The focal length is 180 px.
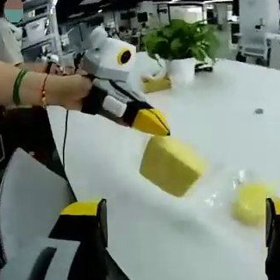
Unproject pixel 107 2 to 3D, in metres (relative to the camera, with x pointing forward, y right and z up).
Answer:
(4.726, -1.406, 4.421)

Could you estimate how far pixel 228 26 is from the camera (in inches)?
169.82

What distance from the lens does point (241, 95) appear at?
0.63m

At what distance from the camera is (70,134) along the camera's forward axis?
682 millimetres

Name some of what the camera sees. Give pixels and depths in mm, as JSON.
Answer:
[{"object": "larger block", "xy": [171, 165], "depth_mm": 245}, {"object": "potted plant", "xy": [181, 46], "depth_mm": 723}, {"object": "wrapped block", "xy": [252, 202], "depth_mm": 254}]

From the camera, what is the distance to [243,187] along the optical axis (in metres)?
0.28

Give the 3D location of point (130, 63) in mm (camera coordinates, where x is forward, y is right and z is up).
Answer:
(277, -20, 122)

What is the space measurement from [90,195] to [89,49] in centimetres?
31.6

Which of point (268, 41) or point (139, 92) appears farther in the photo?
point (268, 41)

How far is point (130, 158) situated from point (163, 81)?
0.46 m

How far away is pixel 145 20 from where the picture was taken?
5.05 meters

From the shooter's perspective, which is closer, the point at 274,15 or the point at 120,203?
the point at 120,203

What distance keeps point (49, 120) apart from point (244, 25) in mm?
5553

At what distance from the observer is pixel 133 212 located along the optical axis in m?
0.35

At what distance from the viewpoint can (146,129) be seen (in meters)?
0.25

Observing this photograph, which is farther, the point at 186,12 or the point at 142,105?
the point at 186,12

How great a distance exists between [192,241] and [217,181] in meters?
0.15

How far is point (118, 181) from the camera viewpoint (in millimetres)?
434
